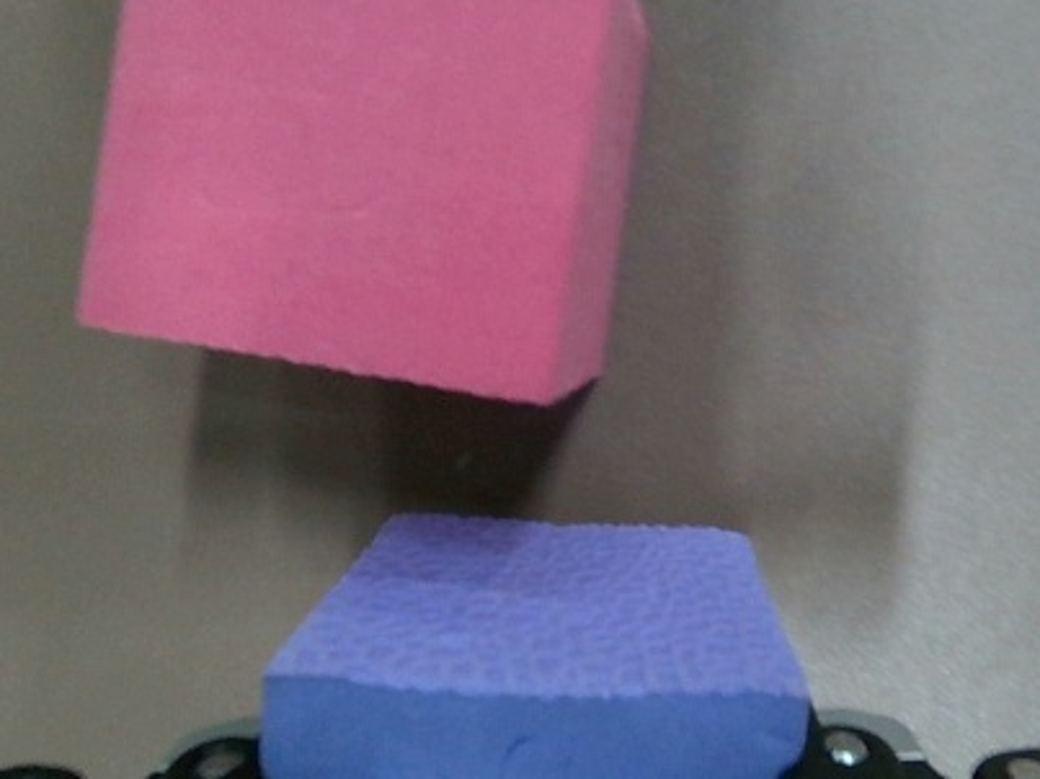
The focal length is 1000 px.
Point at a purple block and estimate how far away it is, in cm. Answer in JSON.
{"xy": [520, 710], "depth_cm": 10.5}
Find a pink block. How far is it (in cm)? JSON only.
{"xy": [375, 101], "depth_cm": 11.5}
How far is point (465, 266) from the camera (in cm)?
11.4
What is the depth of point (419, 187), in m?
0.11
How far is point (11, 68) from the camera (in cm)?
18.3
